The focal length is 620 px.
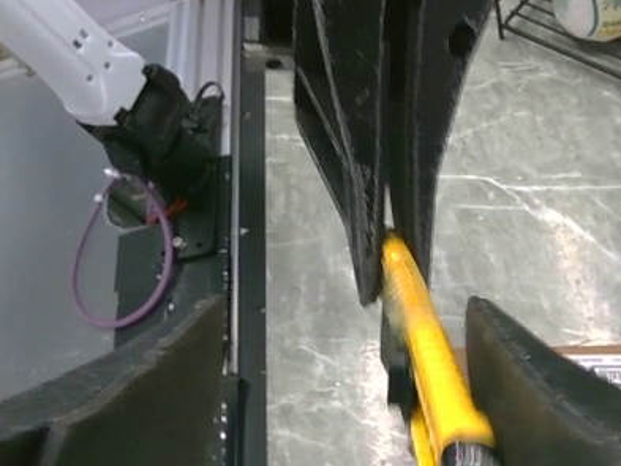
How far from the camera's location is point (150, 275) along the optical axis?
63.2 cm

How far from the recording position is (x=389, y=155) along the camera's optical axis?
0.589 feet

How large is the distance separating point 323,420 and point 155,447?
16.45 inches

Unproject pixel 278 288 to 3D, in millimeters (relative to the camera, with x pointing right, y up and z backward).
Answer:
(-28, -51, -579)

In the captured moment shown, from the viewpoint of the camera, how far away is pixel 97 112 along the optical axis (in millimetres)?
531

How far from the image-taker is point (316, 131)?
0.21 metres

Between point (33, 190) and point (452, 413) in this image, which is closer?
point (452, 413)

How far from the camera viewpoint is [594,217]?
0.49m

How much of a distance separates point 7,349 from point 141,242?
6.96 inches

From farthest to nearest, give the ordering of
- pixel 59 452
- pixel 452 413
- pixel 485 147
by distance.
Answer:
pixel 485 147 → pixel 452 413 → pixel 59 452

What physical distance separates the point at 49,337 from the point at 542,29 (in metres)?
0.58

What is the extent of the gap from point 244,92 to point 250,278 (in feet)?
0.77

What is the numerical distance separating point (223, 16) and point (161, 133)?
281mm

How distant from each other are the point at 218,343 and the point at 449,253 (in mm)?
407

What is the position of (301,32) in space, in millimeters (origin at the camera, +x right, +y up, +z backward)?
(-3, 61, -190)

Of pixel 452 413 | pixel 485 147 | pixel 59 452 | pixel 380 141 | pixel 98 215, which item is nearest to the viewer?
pixel 59 452

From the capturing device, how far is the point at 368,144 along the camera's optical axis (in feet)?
0.57

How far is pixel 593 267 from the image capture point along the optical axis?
47.6cm

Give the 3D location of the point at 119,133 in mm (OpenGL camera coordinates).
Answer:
(-163, 86, -550)

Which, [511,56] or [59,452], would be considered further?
[511,56]

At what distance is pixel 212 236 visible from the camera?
0.62 m

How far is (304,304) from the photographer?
0.56 metres

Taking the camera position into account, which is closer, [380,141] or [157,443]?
[157,443]
